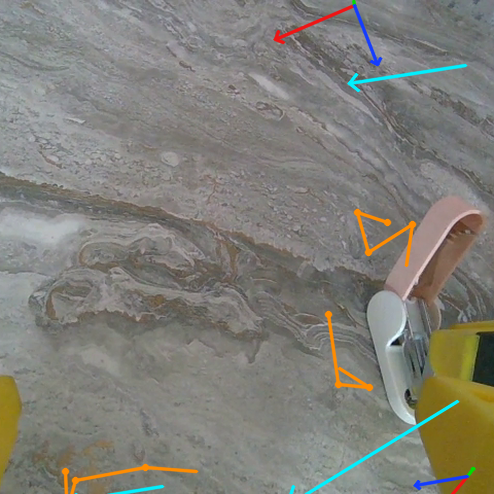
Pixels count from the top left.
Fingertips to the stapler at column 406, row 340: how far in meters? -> 0.150 m
